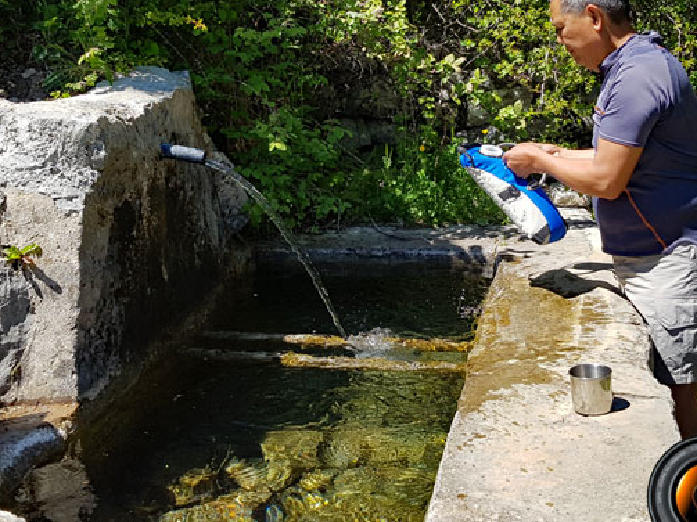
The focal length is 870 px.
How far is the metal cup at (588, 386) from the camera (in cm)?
270.5
